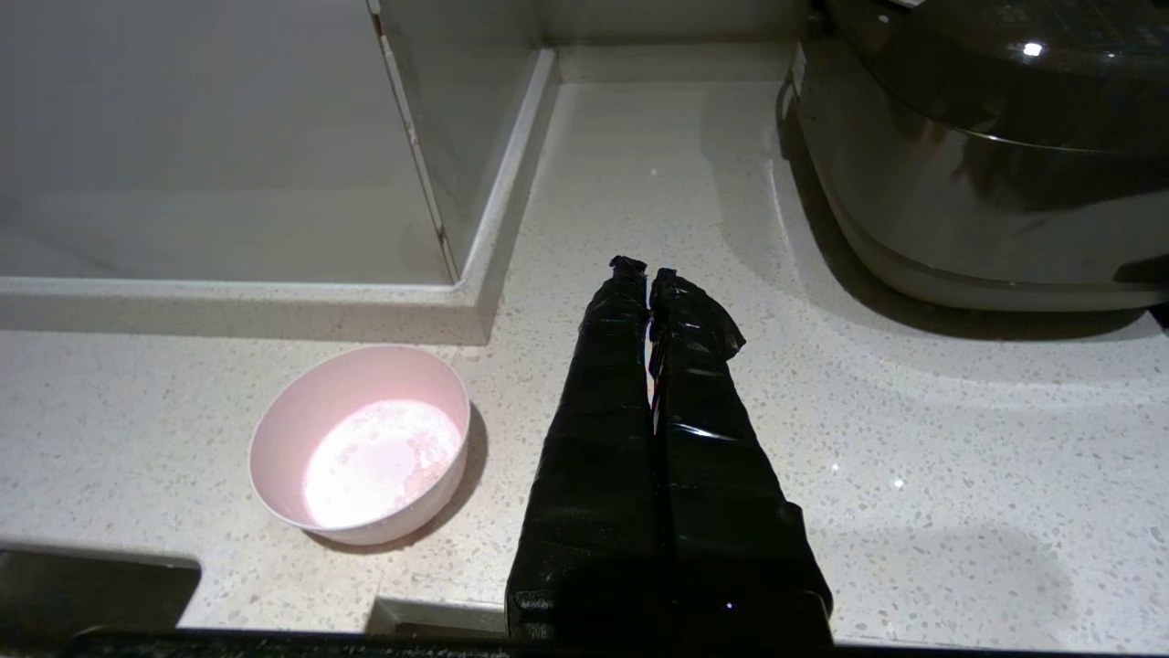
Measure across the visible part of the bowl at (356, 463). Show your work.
Actual size ≈ 11.9 cm
Edges: (348, 543), (368, 347)
Size in the image = sqrt((368 - 348)^2 + (543 - 347)^2) = 197 px
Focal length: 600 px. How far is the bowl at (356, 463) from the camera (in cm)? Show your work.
Depth = focal length * actual size / size in the image = 600 * 11.9 / 197 = 36.2 cm
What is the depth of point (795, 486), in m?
0.347
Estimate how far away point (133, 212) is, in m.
0.358
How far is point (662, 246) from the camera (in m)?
0.501
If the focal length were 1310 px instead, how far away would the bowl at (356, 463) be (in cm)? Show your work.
Depth = focal length * actual size / size in the image = 1310 * 11.9 / 197 = 79.1 cm
